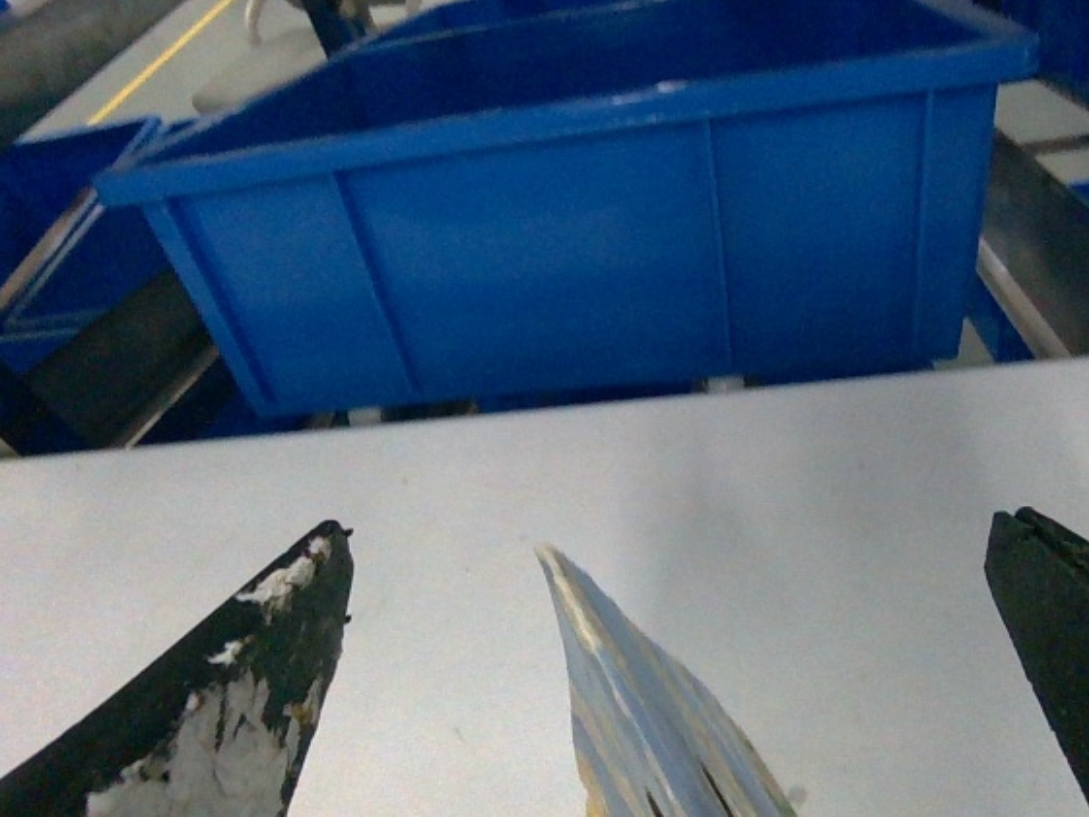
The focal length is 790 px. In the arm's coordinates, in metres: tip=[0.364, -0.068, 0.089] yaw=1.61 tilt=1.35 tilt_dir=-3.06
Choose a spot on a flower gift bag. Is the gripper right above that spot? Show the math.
Flower gift bag: pixel (639, 711)
Spot straight below the gripper: below the picture
Offset right in the picture: about -0.011 m
Offset up in the picture: about -0.005 m, ignoring height (the point only appears above the landing spot because of the viewpoint)
Picture right, in the arm's axes = (cos(yaw), sin(yaw)) = (cos(1.61), sin(1.61)) = (-0.039, 0.999)
Picture up, in the arm's axes = (-sin(yaw), cos(yaw)) = (-0.999, -0.039)
Move = offset right * picture right + offset up * picture up = -0.011 * (-0.039, 0.999) + (-0.005) * (-0.999, -0.039) = (0.005, -0.011) m
Target = tip + move = (0.364, -0.068) + (0.005, -0.011) = (0.369, -0.079) m
Length of the move = sqrt(0.005^2 + (-0.011)^2) = 0.012 m
Lined up (within 0.02 m)? 0.012 < 0.02, so yes
